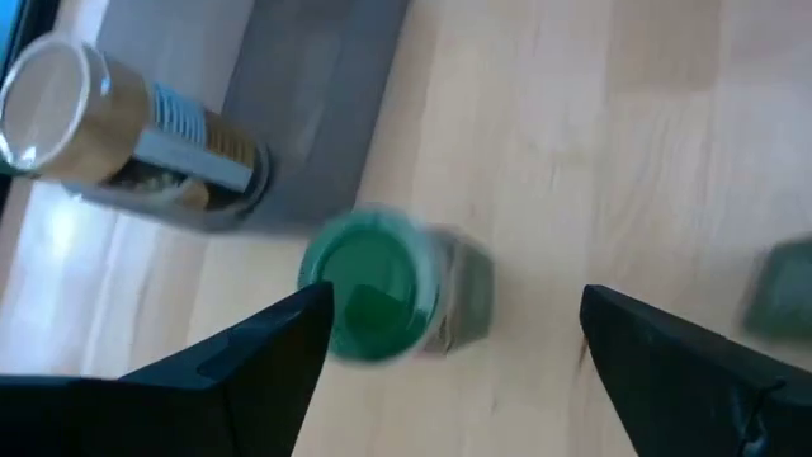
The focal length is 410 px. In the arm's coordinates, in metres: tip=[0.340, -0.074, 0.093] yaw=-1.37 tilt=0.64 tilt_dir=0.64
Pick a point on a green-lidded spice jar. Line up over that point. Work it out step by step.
Green-lidded spice jar: at (379, 298)
Going straight down, the gripper lands at: (450, 305)
Error right in the picture ≈ -0.020 m
Error up in the picture ≈ 0.003 m
Picture right, in the arm's axes = (cos(yaw), sin(yaw)) = (cos(-1.37), sin(-1.37)) = (0.199, -0.980)
Picture up, in the arm's axes = (-sin(yaw), cos(yaw)) = (0.980, 0.199)
Move = error right × picture right + error up × picture up = -0.020 × (0.199, -0.980) + 0.003 × (0.980, 0.199) = (-0.001, 0.020) m
Goal = tip + move = (0.340, -0.074) + (-0.001, 0.020) = (0.339, -0.054) m
Distance to move = √((-0.001)² + 0.020²) = 0.02002 m
Already lined up (within 0.02 m)? 0.02002 ≥ 0.02, so no
